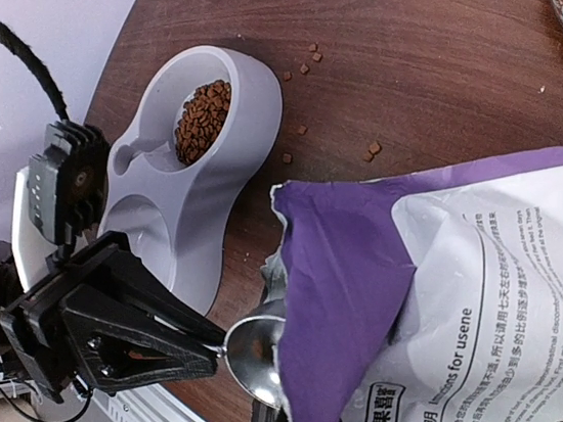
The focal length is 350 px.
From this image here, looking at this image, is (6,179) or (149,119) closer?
(149,119)

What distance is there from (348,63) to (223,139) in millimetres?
131

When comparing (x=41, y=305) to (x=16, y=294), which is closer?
(x=41, y=305)

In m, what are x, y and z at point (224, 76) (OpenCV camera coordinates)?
(-0.058, -0.136, 0.331)

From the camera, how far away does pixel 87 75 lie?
0.480 metres

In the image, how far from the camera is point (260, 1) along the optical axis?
0.349 metres

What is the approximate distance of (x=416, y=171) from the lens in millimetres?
256

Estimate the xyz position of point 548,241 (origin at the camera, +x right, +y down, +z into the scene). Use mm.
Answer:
(154, 17, 159)

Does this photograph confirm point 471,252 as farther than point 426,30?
No

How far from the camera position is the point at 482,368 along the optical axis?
0.142 meters

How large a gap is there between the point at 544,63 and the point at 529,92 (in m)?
0.033

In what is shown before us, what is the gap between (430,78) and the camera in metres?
0.255

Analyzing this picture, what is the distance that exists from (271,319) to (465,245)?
10.8cm

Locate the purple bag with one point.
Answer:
[341,276]

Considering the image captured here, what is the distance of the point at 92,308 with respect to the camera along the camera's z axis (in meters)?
0.145

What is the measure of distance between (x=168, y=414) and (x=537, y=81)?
51.0 centimetres

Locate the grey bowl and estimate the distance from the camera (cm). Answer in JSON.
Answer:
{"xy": [198, 198], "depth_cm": 30.1}

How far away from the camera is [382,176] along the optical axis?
0.268m

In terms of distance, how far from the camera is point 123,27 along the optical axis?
0.484 metres
